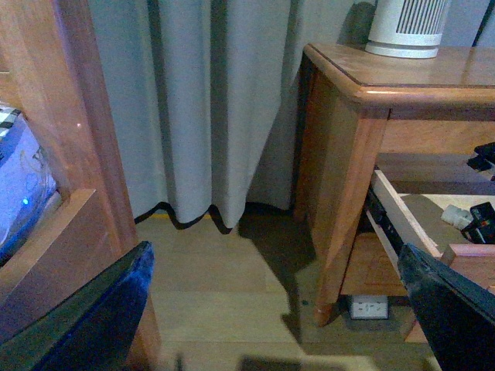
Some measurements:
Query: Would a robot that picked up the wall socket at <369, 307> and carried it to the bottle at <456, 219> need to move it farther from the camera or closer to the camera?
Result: closer
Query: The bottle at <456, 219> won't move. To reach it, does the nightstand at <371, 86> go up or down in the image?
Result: down
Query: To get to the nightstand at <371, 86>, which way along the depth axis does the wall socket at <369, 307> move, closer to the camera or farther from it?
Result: closer
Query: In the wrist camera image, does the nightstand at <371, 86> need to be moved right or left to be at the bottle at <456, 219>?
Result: right
